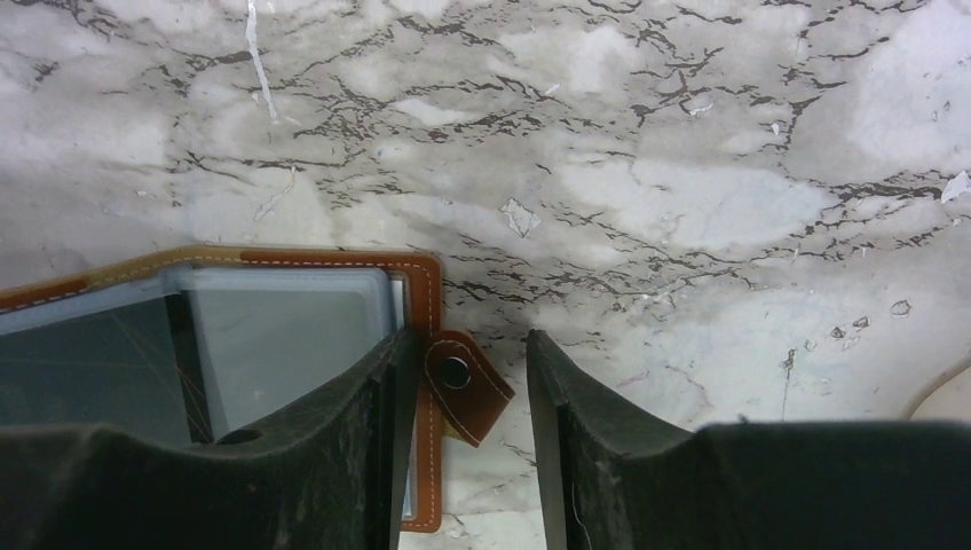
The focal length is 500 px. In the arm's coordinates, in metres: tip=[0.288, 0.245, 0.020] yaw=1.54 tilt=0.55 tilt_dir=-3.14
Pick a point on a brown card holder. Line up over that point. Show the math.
Brown card holder: at (470, 406)
Where the gripper would land: (472, 333)
Gap right in the image ≈ -0.001 m
Gap up in the image ≈ -0.025 m
Image right, in the arm's axes = (cos(yaw), sin(yaw)) = (cos(1.54), sin(1.54)) = (0.031, 1.000)
Image up, in the arm's axes = (-sin(yaw), cos(yaw)) = (-1.000, 0.031)
Move = gap right * image right + gap up * image up = -0.001 * (0.031, 1.000) + (-0.025) * (-1.000, 0.031) = (0.025, -0.002) m
Goal = tip + move = (0.288, 0.245) + (0.025, -0.002) = (0.313, 0.243) m
Length of the move = sqrt(0.025^2 + (-0.002)^2) = 0.025 m
Lined up already (within 0.02 m)? 0.025 >= 0.02, so no
